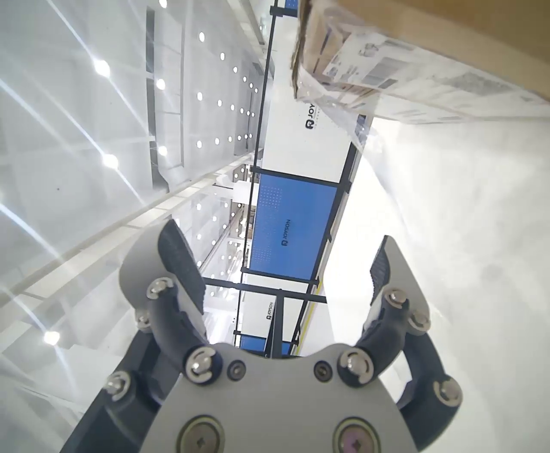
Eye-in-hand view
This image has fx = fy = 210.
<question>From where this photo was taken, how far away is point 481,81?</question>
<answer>9 cm.</answer>
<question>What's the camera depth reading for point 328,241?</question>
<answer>281 cm.</answer>
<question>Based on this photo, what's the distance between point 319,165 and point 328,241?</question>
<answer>104 cm.</answer>
